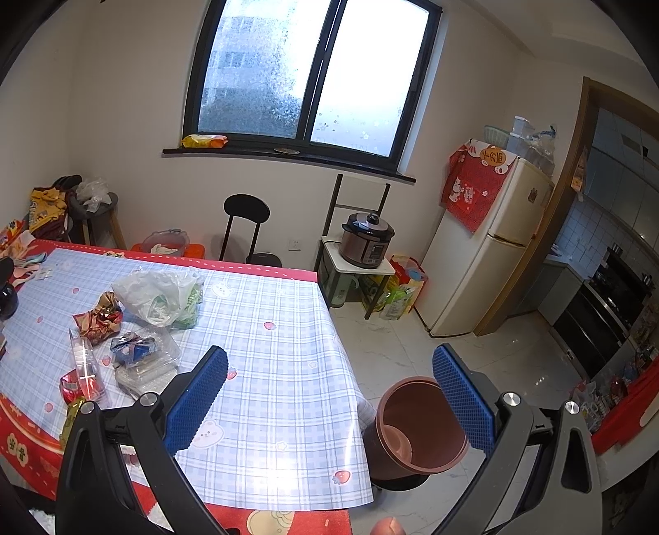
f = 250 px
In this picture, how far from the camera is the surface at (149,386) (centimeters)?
32.3
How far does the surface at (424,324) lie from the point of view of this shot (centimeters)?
180.9
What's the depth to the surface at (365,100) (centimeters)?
132.5
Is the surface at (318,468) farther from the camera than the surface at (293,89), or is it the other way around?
surface at (293,89)
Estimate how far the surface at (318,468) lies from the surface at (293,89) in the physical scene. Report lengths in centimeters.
164.9
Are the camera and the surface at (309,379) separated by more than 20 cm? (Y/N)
Y.
